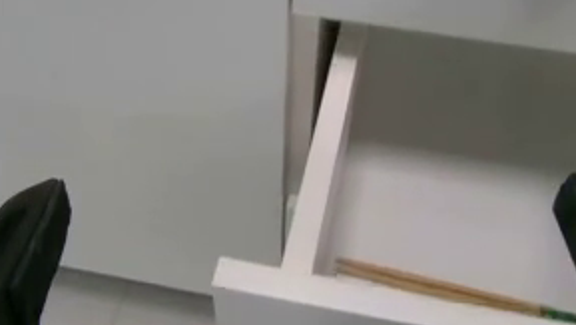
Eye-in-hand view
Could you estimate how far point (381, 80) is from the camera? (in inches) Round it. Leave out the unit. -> 28
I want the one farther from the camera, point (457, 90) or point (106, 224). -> point (457, 90)
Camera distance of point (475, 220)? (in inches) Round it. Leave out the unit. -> 24
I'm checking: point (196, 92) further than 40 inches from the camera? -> No.
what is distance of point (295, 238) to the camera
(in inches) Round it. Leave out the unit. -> 17
